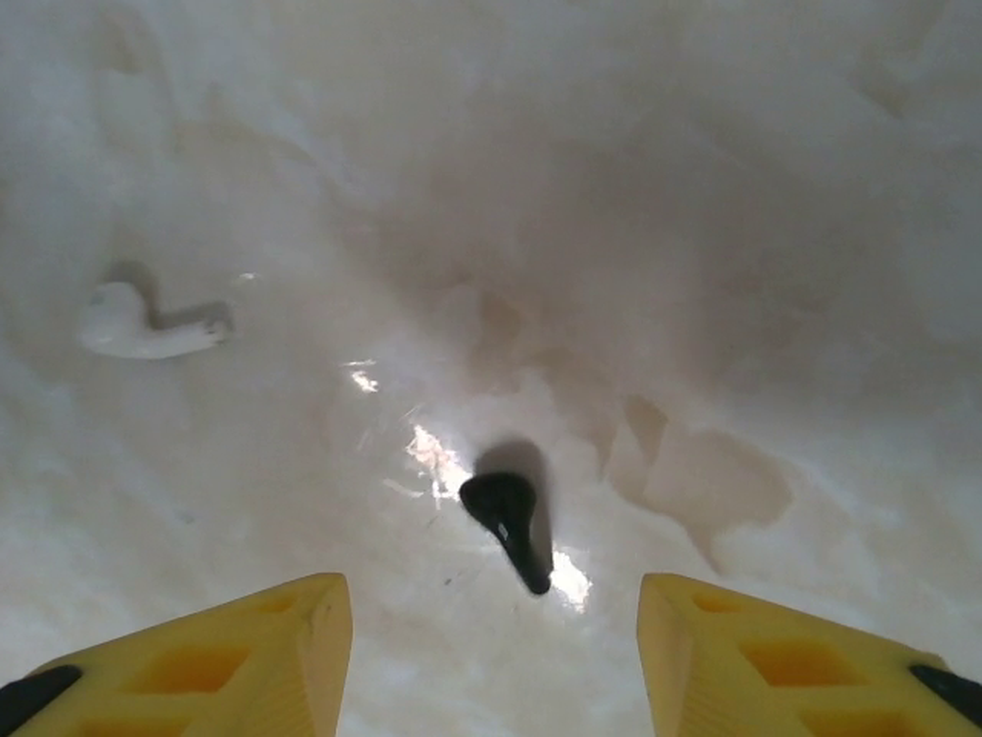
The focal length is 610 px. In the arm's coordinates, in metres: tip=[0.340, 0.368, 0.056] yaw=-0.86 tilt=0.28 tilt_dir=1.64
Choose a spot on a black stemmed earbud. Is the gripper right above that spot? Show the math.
Black stemmed earbud: pixel (510, 525)
Spot straight below the gripper: (531, 499)
Gap right in the image ≈ -0.005 m
Gap up in the image ≈ -0.005 m
Image right, in the arm's axes = (cos(yaw), sin(yaw)) = (cos(-0.86), sin(-0.86)) = (0.652, -0.758)
Image up, in the arm's axes = (-sin(yaw), cos(yaw)) = (0.758, 0.652)
Move = gap right * image right + gap up * image up = -0.005 * (0.652, -0.758) + (-0.005) * (0.758, 0.652) = (-0.007, 0.001) m
Target = tip + move = (0.340, 0.368) + (-0.007, 0.001) = (0.333, 0.369) m
Length of the move = sqrt((-0.007)^2 + 0.001^2) = 0.007 m
Lined up (within 0.02 m)? 0.007 < 0.02, so yes
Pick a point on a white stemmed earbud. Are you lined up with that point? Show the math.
White stemmed earbud: pixel (146, 327)
Spot straight below the gripper: (531, 499)
Gap right in the image ≈ -0.092 m
Gap up in the image ≈ 0.031 m
Image right, in the arm's axes = (cos(yaw), sin(yaw)) = (cos(-0.86), sin(-0.86)) = (0.652, -0.758)
Image up, in the arm's axes = (-sin(yaw), cos(yaw)) = (0.758, 0.652)
Move = gap right * image right + gap up * image up = -0.092 * (0.652, -0.758) + 0.031 * (0.758, 0.652) = (-0.036, 0.090) m
Target = tip + move = (0.340, 0.368) + (-0.036, 0.090) = (0.304, 0.458) m
Length of the move = sqrt((-0.036)^2 + 0.090^2) = 0.097 m
Lined up (within 0.02 m)? 0.097 >= 0.02, so no
